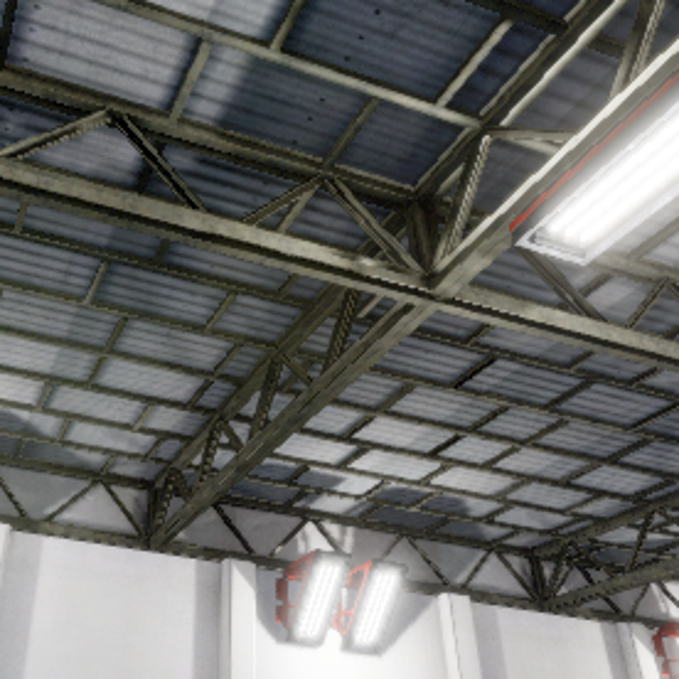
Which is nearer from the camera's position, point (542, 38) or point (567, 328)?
point (542, 38)

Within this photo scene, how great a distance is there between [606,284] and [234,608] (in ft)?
23.9

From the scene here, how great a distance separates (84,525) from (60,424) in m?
1.95

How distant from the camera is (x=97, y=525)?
39.4 ft

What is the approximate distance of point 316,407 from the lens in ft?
27.3

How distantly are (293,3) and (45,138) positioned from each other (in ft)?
6.72

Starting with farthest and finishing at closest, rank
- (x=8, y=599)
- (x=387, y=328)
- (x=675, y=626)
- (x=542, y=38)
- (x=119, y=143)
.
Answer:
(x=675, y=626) > (x=8, y=599) > (x=387, y=328) > (x=119, y=143) > (x=542, y=38)

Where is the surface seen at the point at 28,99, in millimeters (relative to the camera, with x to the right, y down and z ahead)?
(-2455, -1894, 5785)

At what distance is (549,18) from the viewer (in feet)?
19.3

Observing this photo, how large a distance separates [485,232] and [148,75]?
2.86 metres

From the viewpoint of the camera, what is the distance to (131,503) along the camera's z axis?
12494 millimetres

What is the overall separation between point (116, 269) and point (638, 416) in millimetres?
7338

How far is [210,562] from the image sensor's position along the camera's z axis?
41.6 ft

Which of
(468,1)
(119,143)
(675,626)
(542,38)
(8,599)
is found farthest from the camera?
(675,626)

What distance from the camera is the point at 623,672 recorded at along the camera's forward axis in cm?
1588

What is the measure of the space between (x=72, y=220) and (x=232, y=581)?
725 centimetres

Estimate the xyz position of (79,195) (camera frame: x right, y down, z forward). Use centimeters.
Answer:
(-190, -105, 544)

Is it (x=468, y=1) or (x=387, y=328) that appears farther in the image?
(x=387, y=328)

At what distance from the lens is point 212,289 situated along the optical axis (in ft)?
27.5

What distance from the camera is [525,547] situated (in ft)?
53.1

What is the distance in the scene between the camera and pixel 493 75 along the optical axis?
20.8 ft

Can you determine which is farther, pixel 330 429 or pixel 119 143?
pixel 330 429

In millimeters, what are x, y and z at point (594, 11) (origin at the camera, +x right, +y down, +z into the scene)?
(1644, -2236, 5756)
